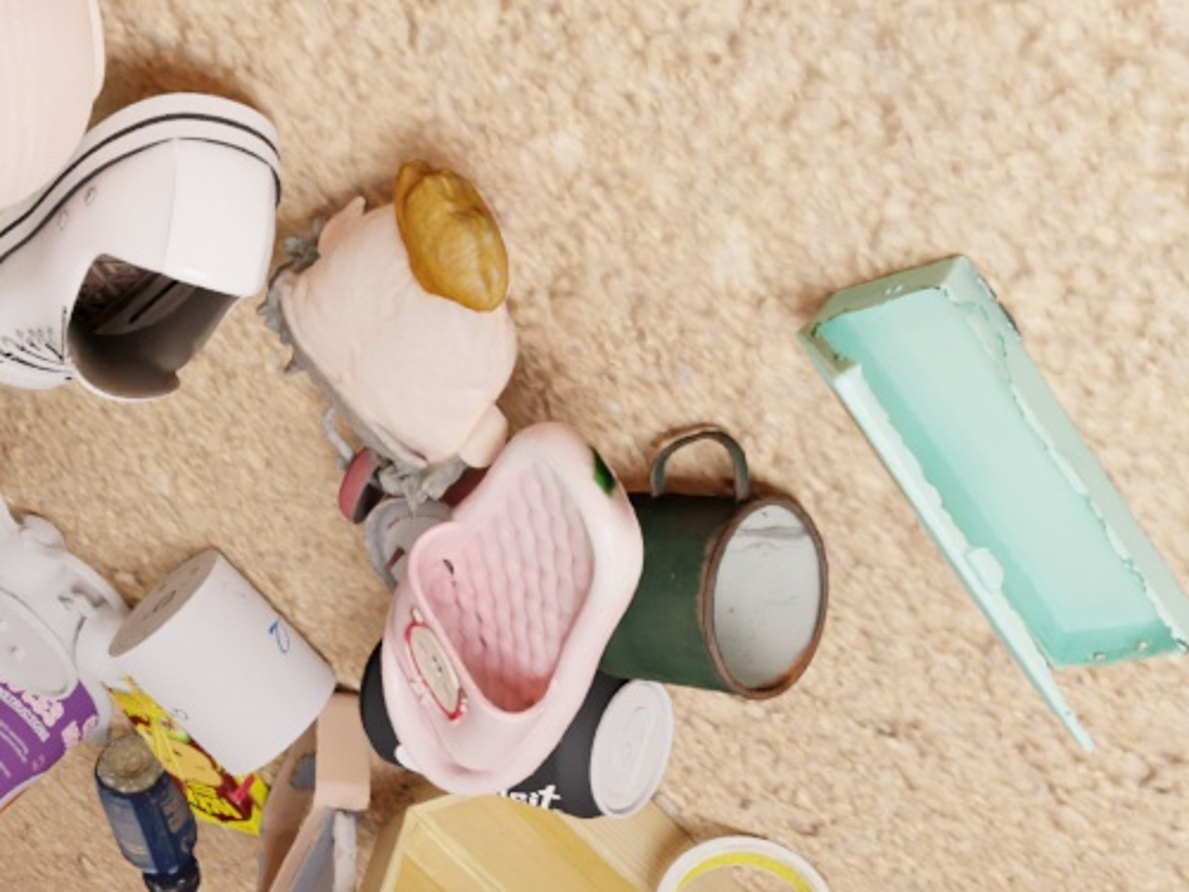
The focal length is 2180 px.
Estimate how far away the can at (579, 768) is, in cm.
108.8
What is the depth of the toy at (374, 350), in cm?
88.6
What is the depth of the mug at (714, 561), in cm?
91.8
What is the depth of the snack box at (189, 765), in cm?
139.2
